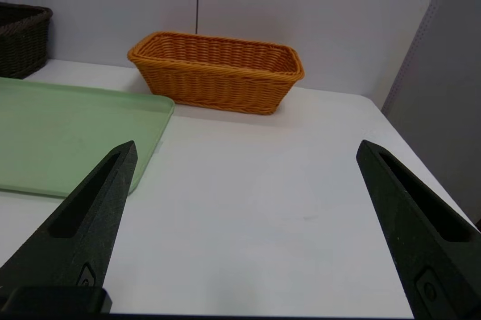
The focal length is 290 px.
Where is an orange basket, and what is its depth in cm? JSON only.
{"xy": [233, 75], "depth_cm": 45.0}
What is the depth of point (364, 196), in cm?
36.4
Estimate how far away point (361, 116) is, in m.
0.56
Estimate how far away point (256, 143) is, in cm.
44.1
